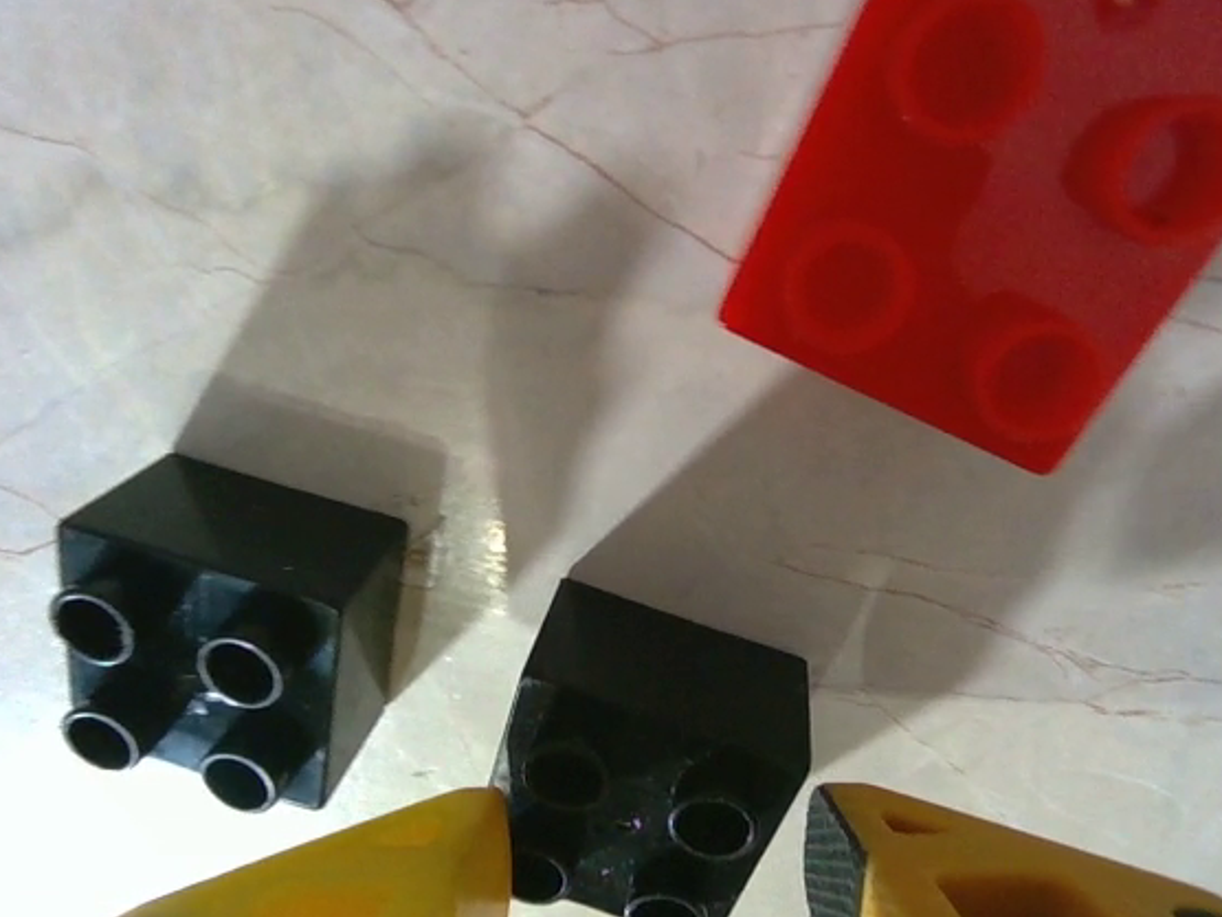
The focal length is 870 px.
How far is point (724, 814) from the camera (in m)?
0.09
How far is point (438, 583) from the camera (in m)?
0.11
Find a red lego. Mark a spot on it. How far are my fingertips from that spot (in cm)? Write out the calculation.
Where the fingertips would meet: pixel (660, 832), depth ≈ 9.3 cm
Red lego: pixel (1031, 152), depth ≈ 5.9 cm
Ahead = object depth − fingertip depth = 5.9 − 9.3 = -3.4 cm
Right of the fingertips ≈ 2.5 cm
Down from the fingertips ≈ -6.0 cm
Distance = √(ahead² + right² + down²) = √((-3.4)² + 2.5² + (-6.0)²) = 7.3 cm
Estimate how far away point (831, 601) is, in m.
0.10
